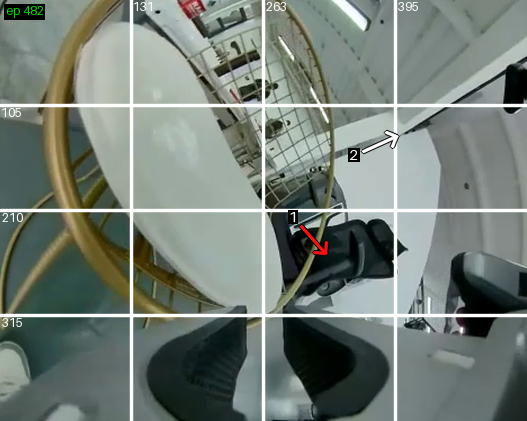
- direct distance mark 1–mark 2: 2.87m.
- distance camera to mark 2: 2.43m.
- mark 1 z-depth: 0.96m.
